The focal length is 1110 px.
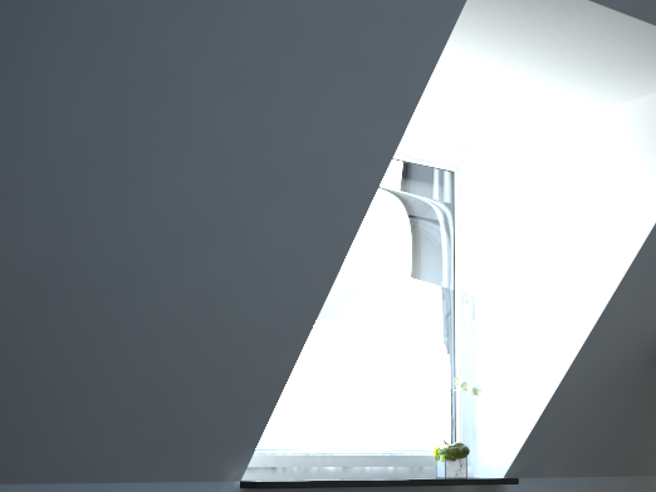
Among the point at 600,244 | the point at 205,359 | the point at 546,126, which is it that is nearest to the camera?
the point at 205,359

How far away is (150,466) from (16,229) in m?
1.18

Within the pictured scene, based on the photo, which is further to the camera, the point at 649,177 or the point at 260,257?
the point at 649,177

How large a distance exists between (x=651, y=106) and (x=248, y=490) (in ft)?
7.64

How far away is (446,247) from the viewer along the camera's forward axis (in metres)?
11.1

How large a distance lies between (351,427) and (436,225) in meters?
10.4

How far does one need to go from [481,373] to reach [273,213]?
2045 millimetres

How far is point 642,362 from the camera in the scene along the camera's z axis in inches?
203

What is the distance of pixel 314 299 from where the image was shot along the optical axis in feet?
13.1

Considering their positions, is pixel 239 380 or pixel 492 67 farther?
pixel 492 67

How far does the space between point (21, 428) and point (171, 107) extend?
1.22 metres

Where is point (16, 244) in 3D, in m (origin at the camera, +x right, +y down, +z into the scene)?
(-0.91, 0.00, 3.33)

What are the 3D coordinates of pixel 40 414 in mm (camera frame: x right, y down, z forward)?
(-950, 561, 3710)

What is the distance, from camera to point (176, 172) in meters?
3.44

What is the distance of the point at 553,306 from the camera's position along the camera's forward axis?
16.5ft

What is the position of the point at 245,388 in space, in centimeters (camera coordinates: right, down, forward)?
(-30, 52, 407)

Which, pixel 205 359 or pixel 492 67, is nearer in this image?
pixel 205 359

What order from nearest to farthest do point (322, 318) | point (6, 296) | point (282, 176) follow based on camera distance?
point (6, 296), point (282, 176), point (322, 318)

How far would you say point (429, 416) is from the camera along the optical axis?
21.2 meters

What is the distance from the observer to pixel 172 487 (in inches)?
164

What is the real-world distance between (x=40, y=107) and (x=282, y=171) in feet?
2.67

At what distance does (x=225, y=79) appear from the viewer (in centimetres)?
334

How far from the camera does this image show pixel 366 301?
839 inches
